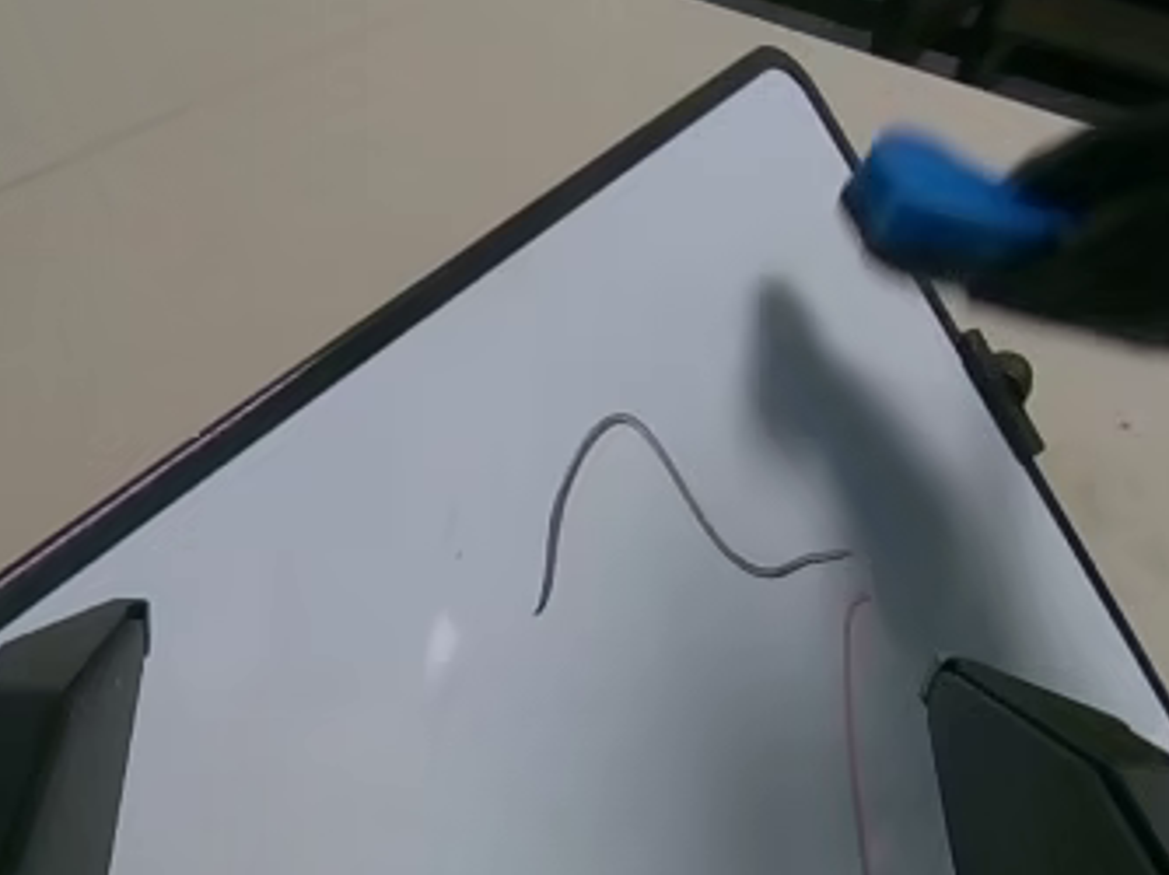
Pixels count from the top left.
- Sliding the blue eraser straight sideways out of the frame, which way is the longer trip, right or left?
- Left
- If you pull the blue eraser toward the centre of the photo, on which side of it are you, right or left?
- Left
